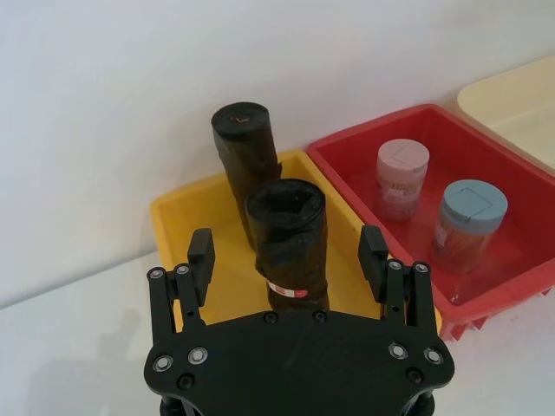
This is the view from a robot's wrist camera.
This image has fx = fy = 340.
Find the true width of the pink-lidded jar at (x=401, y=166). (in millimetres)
46 mm.
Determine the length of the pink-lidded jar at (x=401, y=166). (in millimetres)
89 mm.
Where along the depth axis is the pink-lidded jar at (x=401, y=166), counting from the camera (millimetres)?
340 mm.
